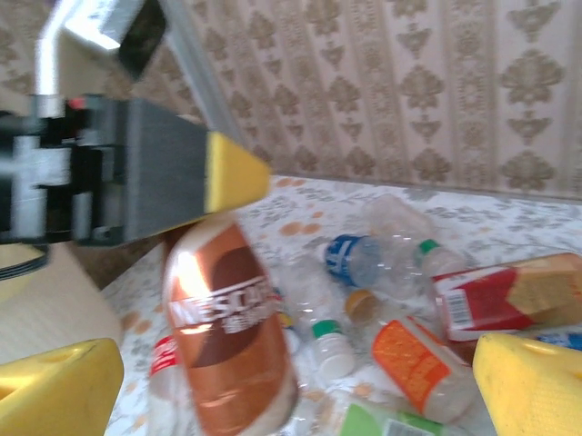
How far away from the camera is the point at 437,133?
22.06 inches

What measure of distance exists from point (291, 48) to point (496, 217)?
0.442 metres

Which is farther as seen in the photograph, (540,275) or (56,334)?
(56,334)

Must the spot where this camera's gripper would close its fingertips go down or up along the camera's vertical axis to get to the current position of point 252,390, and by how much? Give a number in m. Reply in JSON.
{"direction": "down", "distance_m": 0.045}

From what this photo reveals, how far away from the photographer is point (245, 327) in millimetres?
167

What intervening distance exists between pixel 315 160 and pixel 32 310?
1.830 ft

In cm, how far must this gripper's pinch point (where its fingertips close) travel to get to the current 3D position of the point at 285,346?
9.7

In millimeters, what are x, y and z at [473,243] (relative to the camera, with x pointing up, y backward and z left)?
(-35, -466, -237)

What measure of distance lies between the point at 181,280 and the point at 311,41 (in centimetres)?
55.1

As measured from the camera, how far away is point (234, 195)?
15.8cm

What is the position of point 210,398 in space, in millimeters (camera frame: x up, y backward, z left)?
(-84, -164, 39)

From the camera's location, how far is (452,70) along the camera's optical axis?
0.489 m

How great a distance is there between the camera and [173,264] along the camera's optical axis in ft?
0.555

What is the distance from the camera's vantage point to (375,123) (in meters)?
0.623

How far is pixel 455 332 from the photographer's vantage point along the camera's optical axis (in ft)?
1.059

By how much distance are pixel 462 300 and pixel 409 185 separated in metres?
0.343

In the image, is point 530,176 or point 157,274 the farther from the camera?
point 157,274

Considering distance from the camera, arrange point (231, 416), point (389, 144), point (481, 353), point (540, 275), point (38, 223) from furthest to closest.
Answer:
point (389, 144) > point (540, 275) > point (231, 416) > point (38, 223) > point (481, 353)

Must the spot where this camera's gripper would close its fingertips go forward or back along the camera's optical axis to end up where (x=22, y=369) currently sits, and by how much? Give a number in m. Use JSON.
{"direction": "back", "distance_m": 0.021}

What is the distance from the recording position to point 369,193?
0.640 metres

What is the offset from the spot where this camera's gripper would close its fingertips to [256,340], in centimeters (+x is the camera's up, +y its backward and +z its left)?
(-2.3, -7.6, 1.9)

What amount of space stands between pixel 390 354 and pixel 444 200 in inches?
12.48

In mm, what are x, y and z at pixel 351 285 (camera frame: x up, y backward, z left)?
(-87, -455, -74)

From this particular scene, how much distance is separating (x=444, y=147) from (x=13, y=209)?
0.565 meters

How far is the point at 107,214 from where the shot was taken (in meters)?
0.151

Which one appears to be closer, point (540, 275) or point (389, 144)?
point (540, 275)

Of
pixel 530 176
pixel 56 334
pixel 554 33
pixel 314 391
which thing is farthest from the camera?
pixel 530 176
